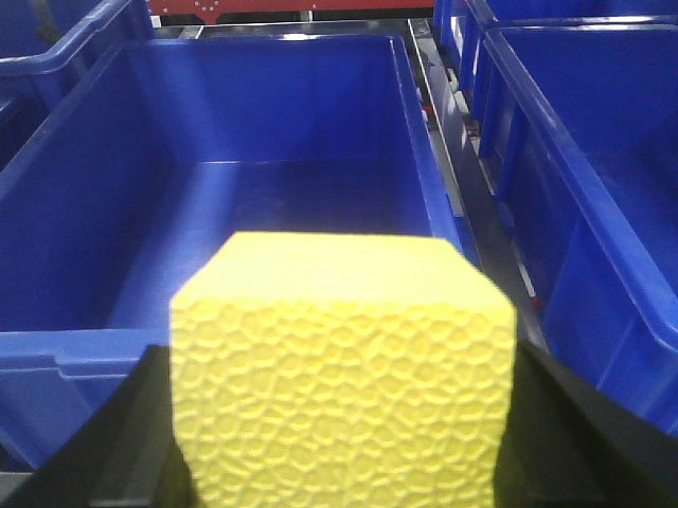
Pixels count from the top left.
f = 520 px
Query: Guess how far the yellow foam block at (344, 370) is from the lens. Answer in a sentence.
Result: It's roughly 8.0 cm from the lens.
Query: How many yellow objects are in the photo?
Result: One
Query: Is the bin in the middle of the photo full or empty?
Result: It looks empty
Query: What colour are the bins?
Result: The bins are blue.
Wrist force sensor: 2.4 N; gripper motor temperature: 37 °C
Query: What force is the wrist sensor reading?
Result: 2.4 N
